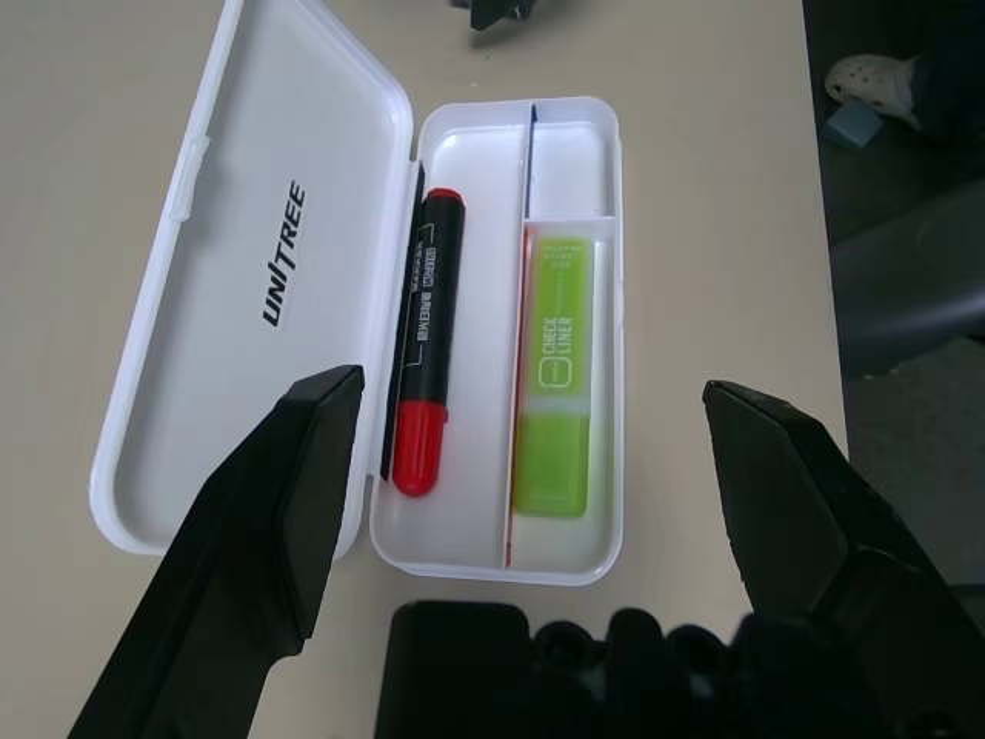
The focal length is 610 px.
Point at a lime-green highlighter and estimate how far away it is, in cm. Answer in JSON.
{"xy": [556, 354], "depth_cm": 22.0}
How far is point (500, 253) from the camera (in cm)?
25.0
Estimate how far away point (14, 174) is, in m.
0.313
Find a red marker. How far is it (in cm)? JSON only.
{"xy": [422, 414], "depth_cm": 21.8}
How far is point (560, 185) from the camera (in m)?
0.257
